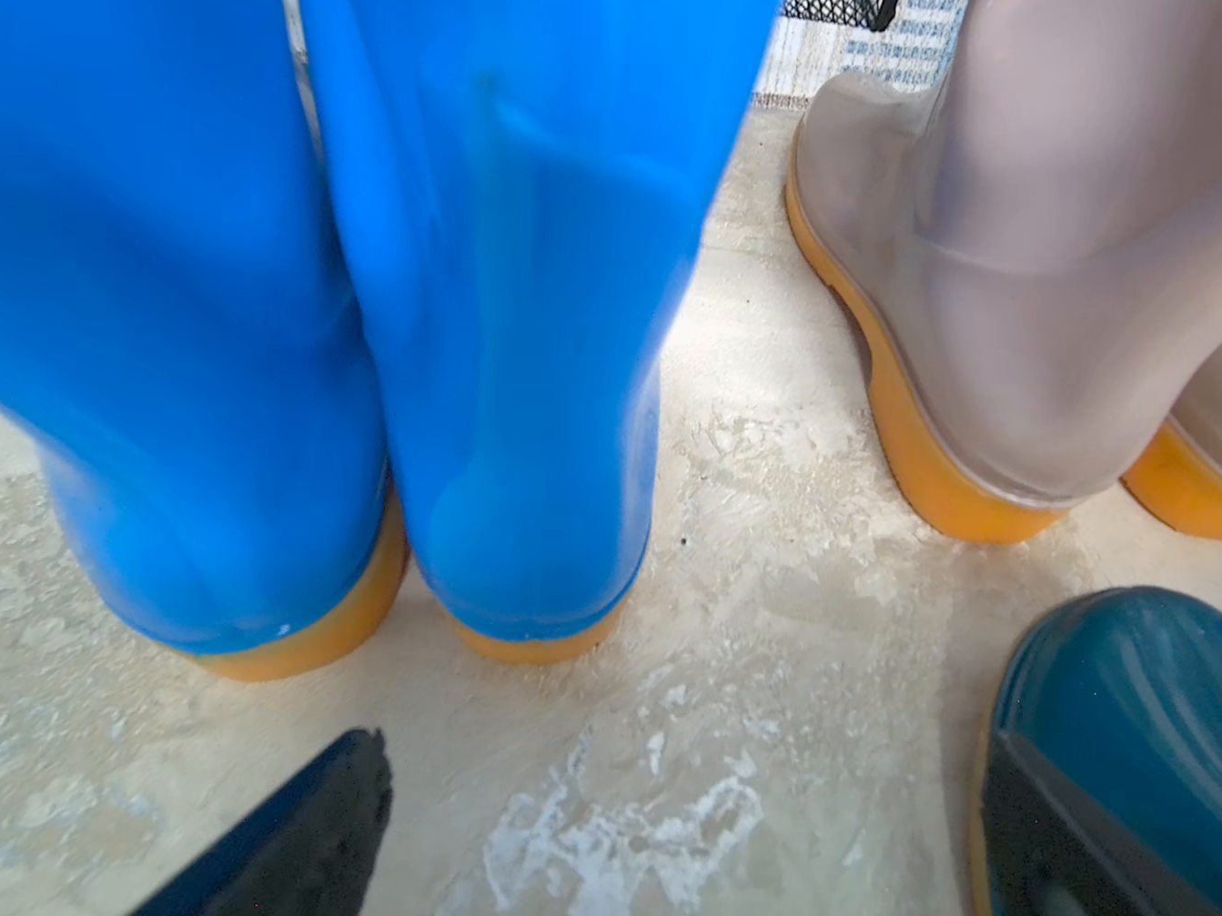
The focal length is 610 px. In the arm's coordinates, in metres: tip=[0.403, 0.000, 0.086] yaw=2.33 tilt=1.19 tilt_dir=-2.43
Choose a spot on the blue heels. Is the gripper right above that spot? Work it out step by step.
Blue heels: at (372, 589)
Spot straight below the gripper: (656, 844)
Offset right in the image ≈ -0.077 m
Offset up in the image ≈ 0.048 m
Image right, in the arm's axes = (cos(yaw), sin(yaw)) = (cos(2.33), sin(2.33)) = (-0.688, 0.725)
Image up, in the arm's axes = (-sin(yaw), cos(yaw)) = (-0.725, -0.688)
Move = offset right * image right + offset up * image up = -0.077 * (-0.688, 0.725) + 0.048 * (-0.725, -0.688) = (0.018, -0.089) m
Target = tip + move = (0.403, 0.000) + (0.018, -0.089) = (0.421, -0.089) m
Length of the move = sqrt(0.018^2 + (-0.089)^2) = 0.091 m
Lined up (within 0.02 m)? 0.091 >= 0.02, so no
